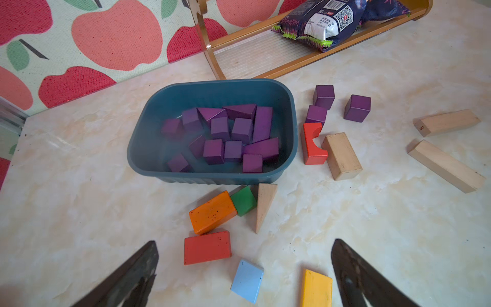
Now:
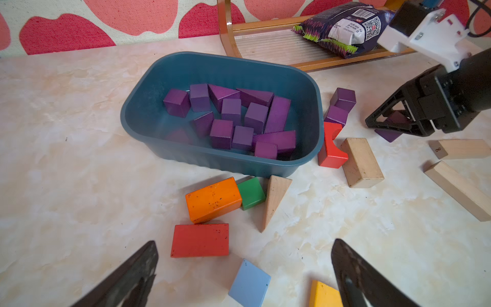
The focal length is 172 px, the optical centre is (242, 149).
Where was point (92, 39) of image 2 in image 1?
[96, 82]
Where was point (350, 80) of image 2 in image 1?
[333, 71]
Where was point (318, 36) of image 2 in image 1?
[296, 34]
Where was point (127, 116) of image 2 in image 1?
[132, 154]
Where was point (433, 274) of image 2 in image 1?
[415, 249]
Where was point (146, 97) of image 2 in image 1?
[145, 133]
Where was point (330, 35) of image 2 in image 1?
[305, 32]
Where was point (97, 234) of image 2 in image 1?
[127, 254]
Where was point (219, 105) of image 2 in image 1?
[209, 125]
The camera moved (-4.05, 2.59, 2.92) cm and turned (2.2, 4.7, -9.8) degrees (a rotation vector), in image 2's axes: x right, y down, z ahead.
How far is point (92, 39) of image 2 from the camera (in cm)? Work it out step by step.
Match in image 1: (96, 82)
Lens distortion: small, but non-square pixels can throw off triangulation
Depth ≈ 40.2 cm
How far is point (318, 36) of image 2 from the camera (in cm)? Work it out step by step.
Match in image 1: (296, 34)
Lens distortion: small, but non-square pixels can throw off triangulation
Depth ≈ 38.0 cm
